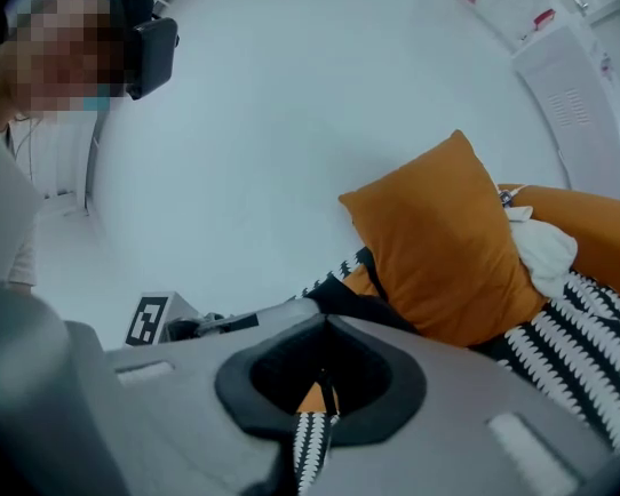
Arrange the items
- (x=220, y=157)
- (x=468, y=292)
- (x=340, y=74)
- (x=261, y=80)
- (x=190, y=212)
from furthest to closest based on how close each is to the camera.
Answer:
1. (x=190, y=212)
2. (x=220, y=157)
3. (x=261, y=80)
4. (x=340, y=74)
5. (x=468, y=292)

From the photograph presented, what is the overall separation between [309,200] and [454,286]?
0.504 m

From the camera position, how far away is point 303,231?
63.8 centimetres

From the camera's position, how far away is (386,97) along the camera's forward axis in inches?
15.48

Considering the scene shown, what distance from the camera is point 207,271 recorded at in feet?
2.856

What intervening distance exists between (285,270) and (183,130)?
0.817 metres

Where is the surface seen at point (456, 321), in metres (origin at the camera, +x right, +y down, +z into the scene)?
(0.342, 0.185, 0.313)

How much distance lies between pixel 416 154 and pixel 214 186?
790 millimetres

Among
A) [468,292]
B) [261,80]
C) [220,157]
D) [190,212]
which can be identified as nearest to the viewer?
[468,292]

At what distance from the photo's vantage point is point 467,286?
299 millimetres

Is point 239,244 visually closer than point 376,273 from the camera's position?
No

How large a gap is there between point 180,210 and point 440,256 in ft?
3.595

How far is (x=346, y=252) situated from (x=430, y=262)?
0.312 m

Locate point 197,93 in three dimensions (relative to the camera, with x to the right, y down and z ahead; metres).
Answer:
(-0.534, -0.680, 0.531)

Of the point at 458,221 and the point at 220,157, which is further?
the point at 220,157

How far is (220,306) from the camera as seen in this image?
37.69 inches

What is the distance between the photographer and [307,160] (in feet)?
1.766

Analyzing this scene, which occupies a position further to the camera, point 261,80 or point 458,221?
point 261,80

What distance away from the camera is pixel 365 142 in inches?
18.41

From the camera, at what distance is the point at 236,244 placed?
74.5 cm

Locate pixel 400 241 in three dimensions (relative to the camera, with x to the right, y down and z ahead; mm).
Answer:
(222, -13, 387)

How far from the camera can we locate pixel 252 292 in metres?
0.830

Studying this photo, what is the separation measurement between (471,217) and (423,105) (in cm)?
39.6
